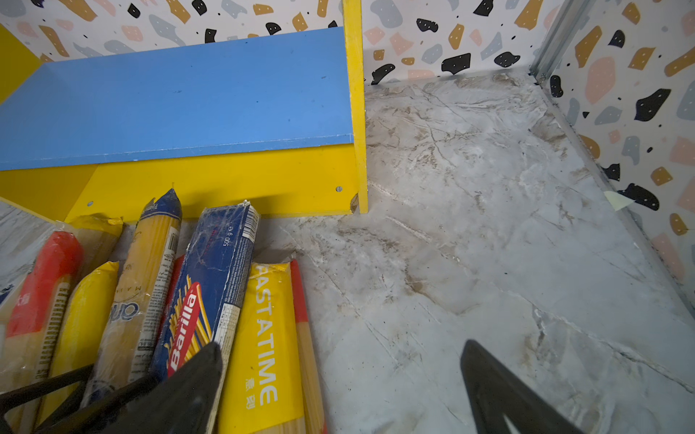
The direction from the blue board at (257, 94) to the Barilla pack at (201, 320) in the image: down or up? down
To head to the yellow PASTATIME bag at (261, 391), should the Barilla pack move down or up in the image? down
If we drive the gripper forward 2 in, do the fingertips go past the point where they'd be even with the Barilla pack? Nope.
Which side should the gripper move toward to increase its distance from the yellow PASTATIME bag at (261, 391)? right
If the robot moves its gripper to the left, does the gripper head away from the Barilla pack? Nope.
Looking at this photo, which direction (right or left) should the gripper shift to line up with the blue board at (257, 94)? left
